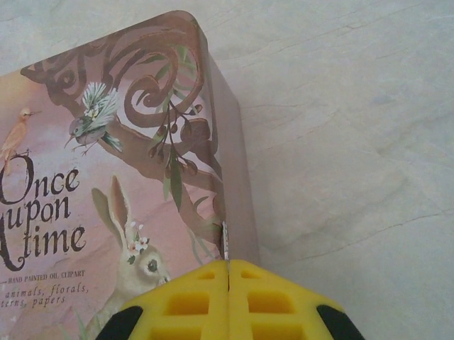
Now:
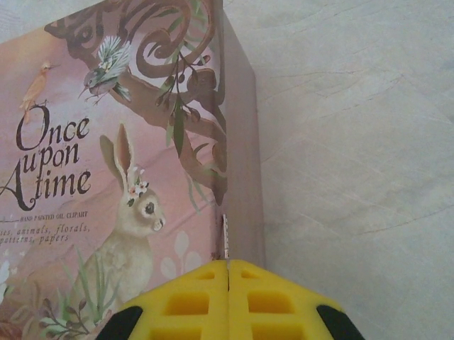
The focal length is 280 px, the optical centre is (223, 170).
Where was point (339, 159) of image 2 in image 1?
[284, 188]
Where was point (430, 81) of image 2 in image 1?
[361, 116]
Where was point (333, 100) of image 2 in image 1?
[278, 132]
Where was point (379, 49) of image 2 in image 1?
[318, 85]
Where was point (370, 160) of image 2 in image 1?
[311, 189]
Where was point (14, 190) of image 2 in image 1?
out of view
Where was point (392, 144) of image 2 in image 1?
[330, 174]
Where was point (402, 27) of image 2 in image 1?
[337, 65]
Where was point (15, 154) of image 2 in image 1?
out of view
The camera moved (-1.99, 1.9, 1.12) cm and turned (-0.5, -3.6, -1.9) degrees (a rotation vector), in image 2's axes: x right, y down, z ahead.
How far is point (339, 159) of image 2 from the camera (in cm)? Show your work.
Match in image 1: (284, 188)
Lens distortion: small
Corrected for the turn = (284, 188) rotated by (0.5, 3.6, 1.9) degrees = (302, 188)
Parallax in x = 302 - 339 = -37 px
Pixels from centre = 302 - 223 = 79 px
Depth = (focal length * move right - pixels from centre * move ahead) / parallax = (280 * (-1.99) - 79 * 1.12) / (-37) = (-557.2 - 88.48) / (-37) = -645.68 / (-37) = 17.5 cm
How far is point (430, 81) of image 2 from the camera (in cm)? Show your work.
Match in image 1: (361, 116)
Lens distortion: small
Corrected for the turn = (361, 116) rotated by (0.5, 3.6, 1.9) degrees = (386, 117)
Parallax in x = 386 - 430 = -44 px
Pixels from centre = 386 - 223 = 163 px
Depth = (focal length * move right - pixels from centre * move ahead) / parallax = (280 * (-1.99) - 163 * 1.12) / (-44) = (-557.2 - 182.56) / (-44) = -739.76 / (-44) = 16.8 cm
